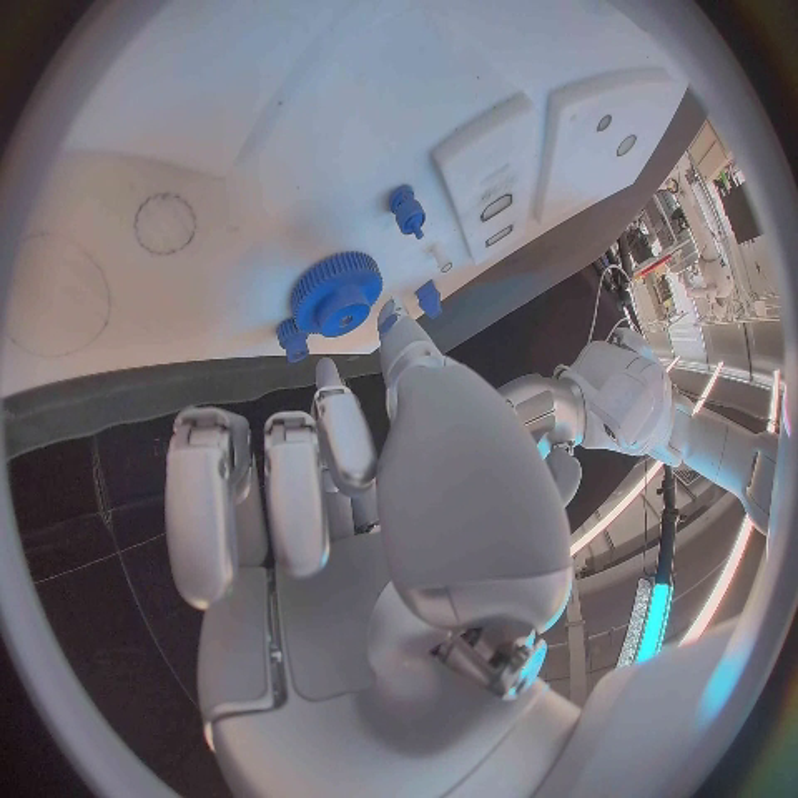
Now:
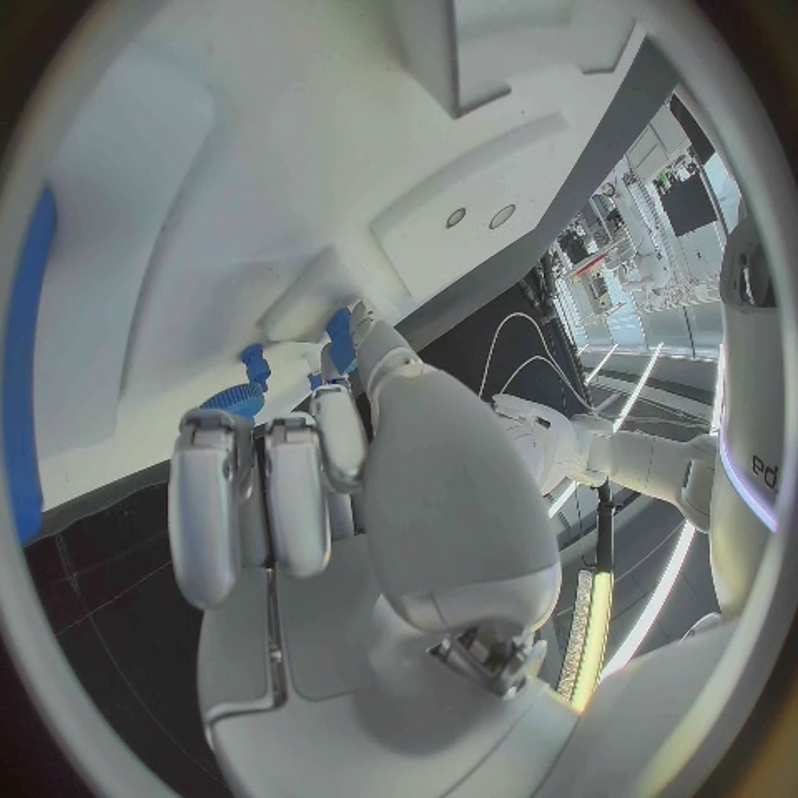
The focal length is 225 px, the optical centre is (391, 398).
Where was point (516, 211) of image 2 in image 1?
[631, 146]
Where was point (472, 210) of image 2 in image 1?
[610, 124]
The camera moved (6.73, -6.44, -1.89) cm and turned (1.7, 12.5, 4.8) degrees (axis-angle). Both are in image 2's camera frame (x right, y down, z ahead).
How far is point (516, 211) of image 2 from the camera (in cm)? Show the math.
Same point in image 1: (631, 146)
Lens distortion: too large to triangulate
Estimated depth ≈ 13.3 cm
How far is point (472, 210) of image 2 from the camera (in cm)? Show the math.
Same point in image 1: (610, 124)
Lens distortion: too large to triangulate
Estimated depth ≈ 11.0 cm
